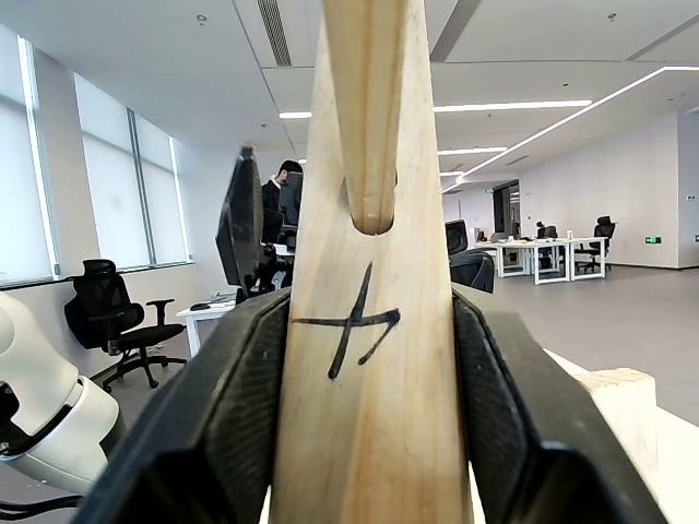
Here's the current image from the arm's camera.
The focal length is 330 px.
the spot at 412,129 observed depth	9.5 centimeters
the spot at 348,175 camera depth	7.1 centimeters
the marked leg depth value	7.2 centimeters
